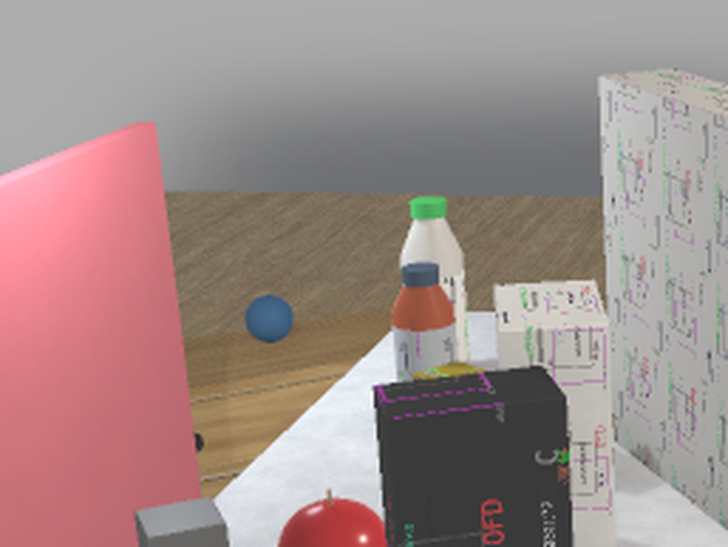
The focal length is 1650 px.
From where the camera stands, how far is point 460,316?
1412 mm

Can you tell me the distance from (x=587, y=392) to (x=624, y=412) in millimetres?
266

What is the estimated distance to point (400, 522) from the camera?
2.958 ft

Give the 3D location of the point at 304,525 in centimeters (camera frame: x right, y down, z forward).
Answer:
(-3.6, 15.2, 100.5)

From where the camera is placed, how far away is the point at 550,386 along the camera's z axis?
912 mm

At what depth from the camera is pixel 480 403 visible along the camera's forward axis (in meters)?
0.90

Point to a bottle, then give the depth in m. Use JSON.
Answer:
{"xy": [423, 321], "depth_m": 1.333}

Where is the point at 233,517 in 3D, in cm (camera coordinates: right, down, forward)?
(-9.0, 17.0, 117.6)

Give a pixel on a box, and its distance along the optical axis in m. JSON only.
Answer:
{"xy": [477, 520], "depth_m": 0.907}

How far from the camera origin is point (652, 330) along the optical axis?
1.15m

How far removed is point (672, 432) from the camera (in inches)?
44.82

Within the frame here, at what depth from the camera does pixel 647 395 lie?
3.850 feet

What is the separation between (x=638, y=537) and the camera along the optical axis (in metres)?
1.08
